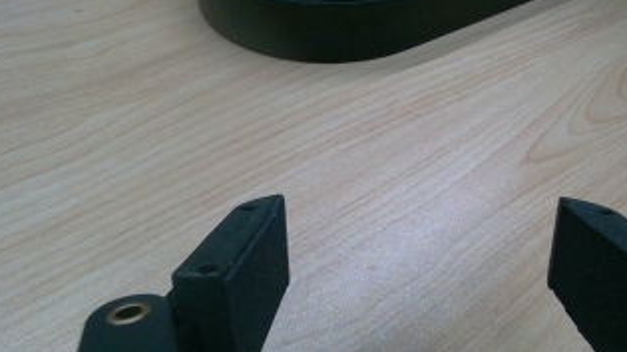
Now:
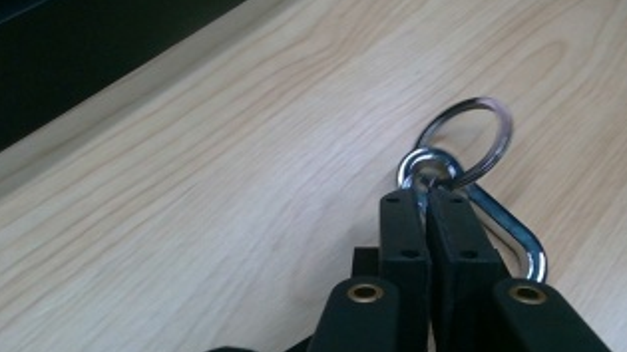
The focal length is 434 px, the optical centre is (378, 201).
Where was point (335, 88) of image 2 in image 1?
[613, 30]
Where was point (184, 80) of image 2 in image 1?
[532, 17]
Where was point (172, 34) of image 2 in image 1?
out of view
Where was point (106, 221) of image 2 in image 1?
[518, 59]
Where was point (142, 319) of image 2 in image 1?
[551, 92]
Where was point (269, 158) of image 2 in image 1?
[589, 50]
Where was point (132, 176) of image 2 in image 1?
[523, 46]
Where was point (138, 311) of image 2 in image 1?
[548, 89]
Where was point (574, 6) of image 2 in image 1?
out of view
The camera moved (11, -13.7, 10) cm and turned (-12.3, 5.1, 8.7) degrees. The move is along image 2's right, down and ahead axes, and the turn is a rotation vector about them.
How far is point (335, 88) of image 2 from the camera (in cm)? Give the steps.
In image 1: (613, 30)
Lens distortion: small
Corrected for the turn = (613, 30) rotated by (12.3, -5.1, -8.7) degrees = (553, -114)
Parallax in x = 553 - 335 = 218 px
Pixels from centre = 553 - 378 = 175 px
Depth = (focal length · move right - pixels from centre · move ahead) / parallax = (434 · 11 - 175 · 10) / 218 = (4774 - 1750) / 218 = 3024 / 218 = 13.9 cm
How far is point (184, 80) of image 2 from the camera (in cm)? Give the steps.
In image 1: (532, 17)
Lens distortion: small
Corrected for the turn = (532, 17) rotated by (12.3, -5.1, -8.7) degrees = (467, -121)
Parallax in x = 467 - 184 = 283 px
Pixels from centre = 467 - 378 = 89 px
Depth = (focal length · move right - pixels from centre · move ahead) / parallax = (434 · 11 - 89 · 10) / 283 = (4774 - 890) / 283 = 3884 / 283 = 13.7 cm
